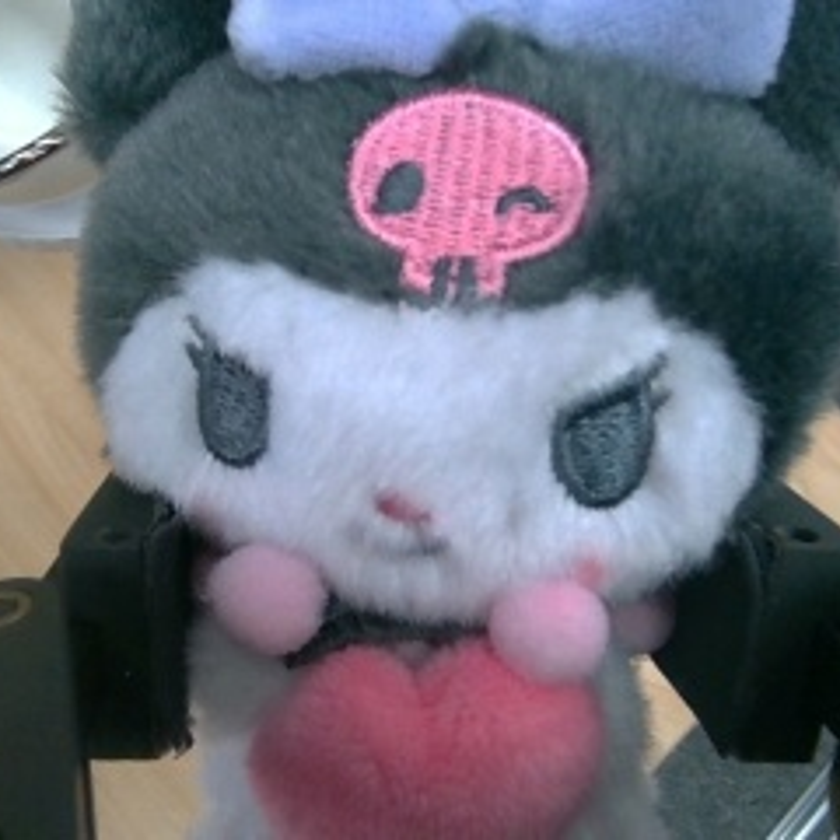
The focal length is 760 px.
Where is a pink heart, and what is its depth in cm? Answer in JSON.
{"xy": [439, 750], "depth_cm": 6.7}
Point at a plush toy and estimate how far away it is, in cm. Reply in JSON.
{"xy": [463, 281], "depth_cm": 6.5}
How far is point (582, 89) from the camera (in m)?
0.063
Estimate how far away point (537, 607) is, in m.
0.070
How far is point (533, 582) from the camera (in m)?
0.071
